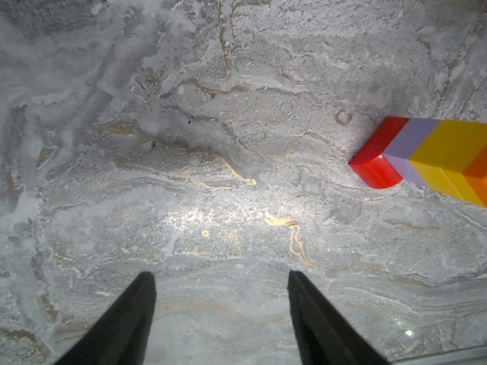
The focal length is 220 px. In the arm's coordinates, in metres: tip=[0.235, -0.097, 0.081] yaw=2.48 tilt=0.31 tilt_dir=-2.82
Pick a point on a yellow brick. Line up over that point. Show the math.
Yellow brick: at (458, 139)
Going straight down, the gripper lands at: (206, 212)
Offset right in the picture ≈ 0.139 m
Offset up in the picture ≈ 0.055 m
Picture right, in the arm's axes = (cos(yaw), sin(yaw)) = (cos(2.48), sin(2.48)) = (-0.789, 0.614)
Picture up, in the arm's axes = (-sin(yaw), cos(yaw)) = (-0.614, -0.789)
Move = offset right · picture right + offset up · picture up = 0.139 · (-0.789, 0.614) + 0.055 · (-0.614, -0.789) = (-0.143, 0.042) m
Goal = tip + move = (0.235, -0.097) + (-0.143, 0.042) = (0.092, -0.055) m
Distance to move = √((-0.143)² + 0.042²) = 0.149 m
Lined up before moving (within 0.02 m)? 0.149 ≥ 0.02, so no
